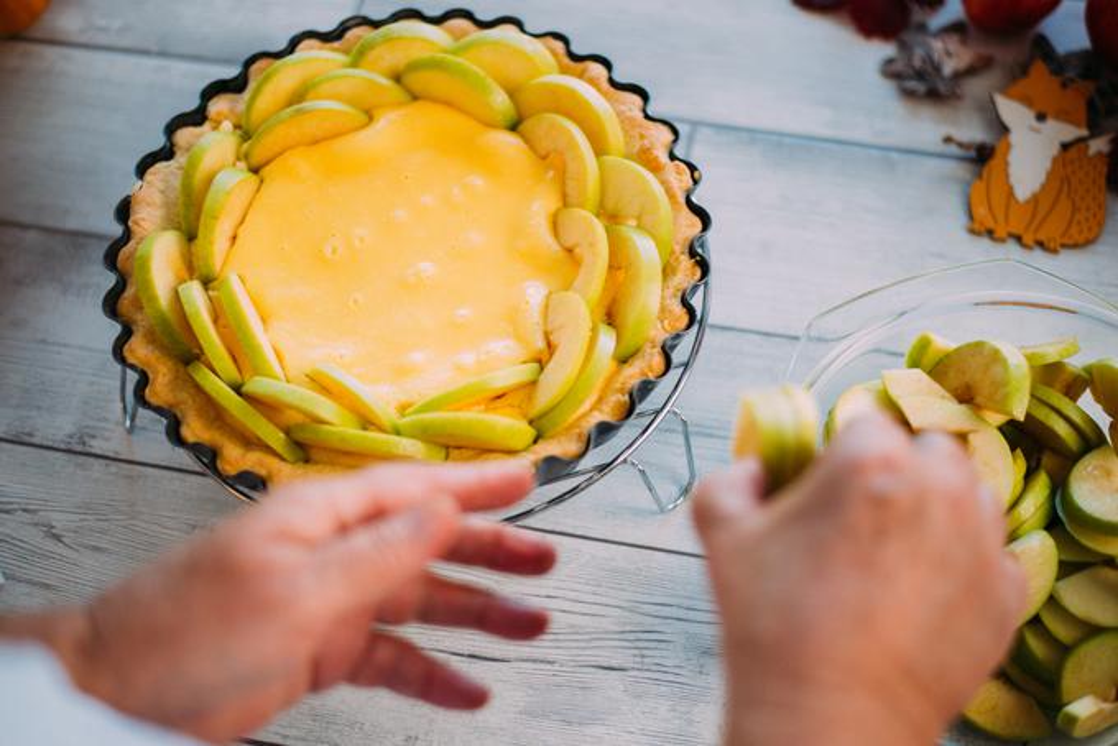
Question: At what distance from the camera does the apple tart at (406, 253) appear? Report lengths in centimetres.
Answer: ~77.4 centimeters

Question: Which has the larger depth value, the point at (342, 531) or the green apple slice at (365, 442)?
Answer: The green apple slice at (365, 442)

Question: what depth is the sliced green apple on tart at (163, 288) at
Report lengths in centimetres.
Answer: ~74.2 centimeters

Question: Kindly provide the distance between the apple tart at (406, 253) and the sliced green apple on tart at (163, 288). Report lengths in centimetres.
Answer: ~11.3 centimeters

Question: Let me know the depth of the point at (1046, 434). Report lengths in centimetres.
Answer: ~73.1 centimeters

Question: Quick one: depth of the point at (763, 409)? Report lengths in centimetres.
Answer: ~57.2 centimeters

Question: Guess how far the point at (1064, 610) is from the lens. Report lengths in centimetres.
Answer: ~71.0 centimeters

